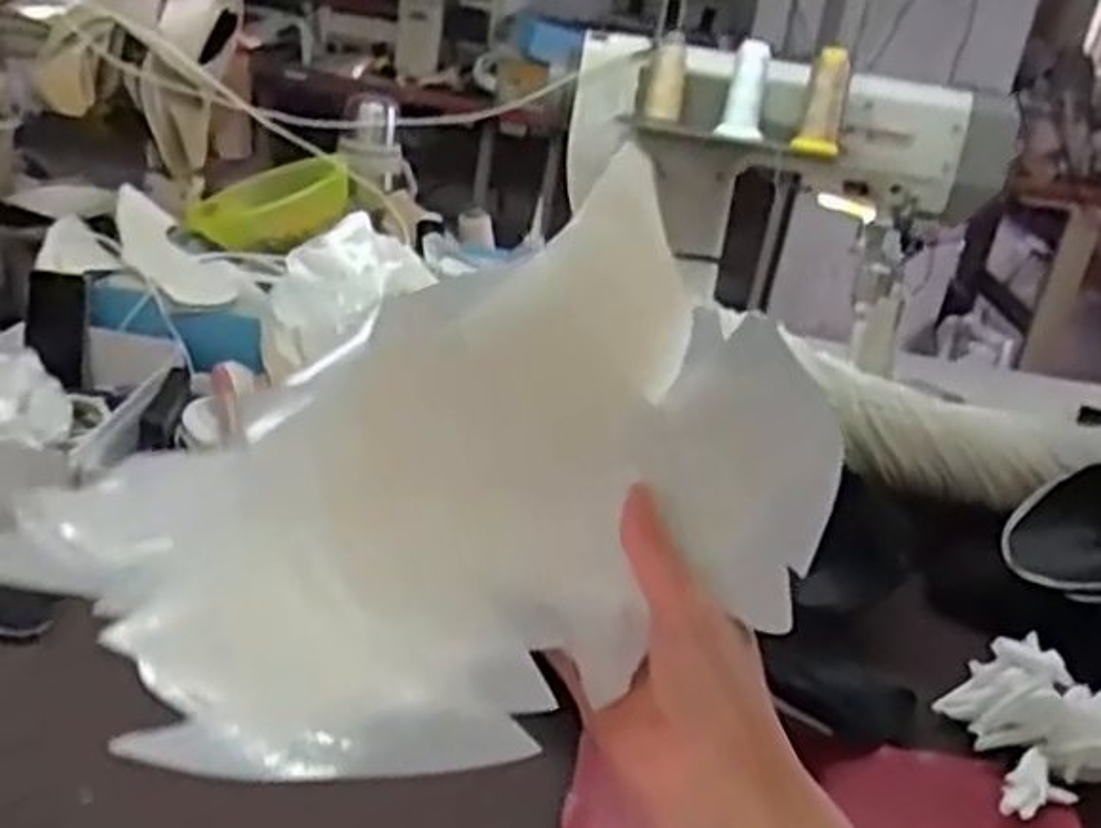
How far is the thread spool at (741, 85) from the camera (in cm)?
148.5
